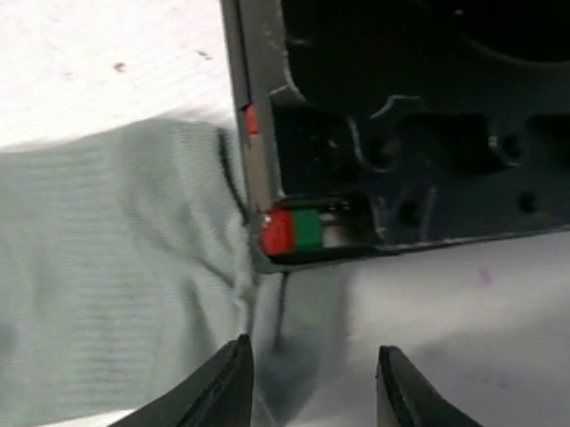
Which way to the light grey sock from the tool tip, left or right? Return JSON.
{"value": "left"}
